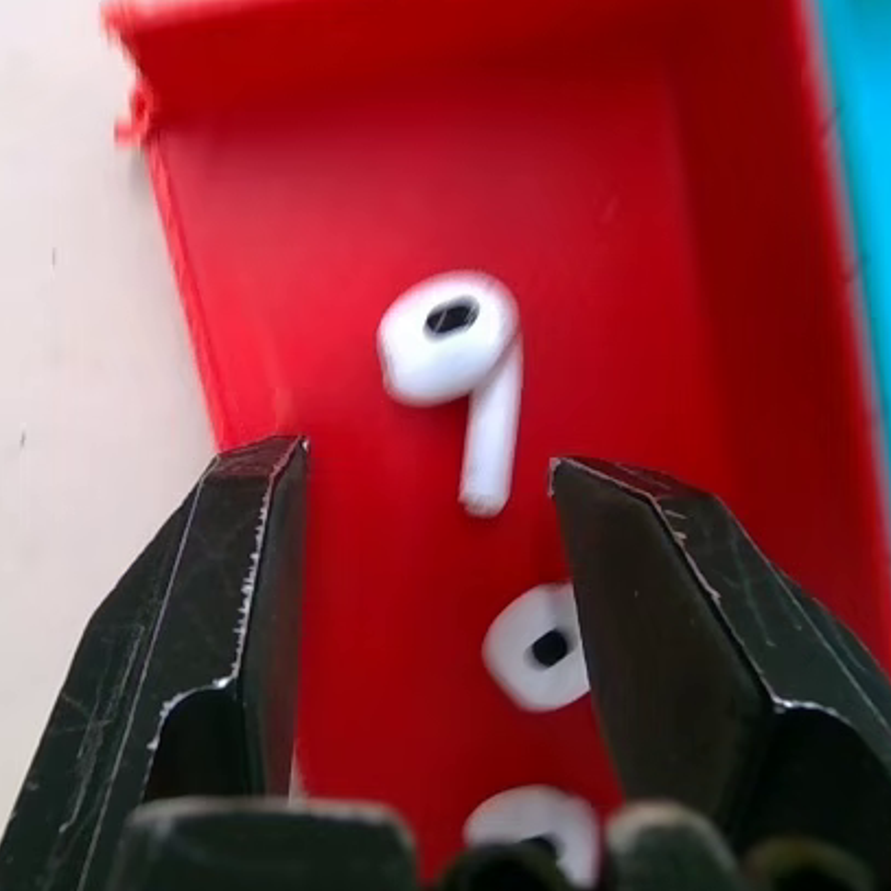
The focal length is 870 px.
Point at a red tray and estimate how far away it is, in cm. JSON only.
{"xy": [572, 114], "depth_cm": 10.9}
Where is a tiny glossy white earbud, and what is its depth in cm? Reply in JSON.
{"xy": [539, 811], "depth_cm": 10.9}
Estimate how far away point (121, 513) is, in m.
0.11
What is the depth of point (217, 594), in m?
0.07
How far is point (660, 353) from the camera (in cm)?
11.3
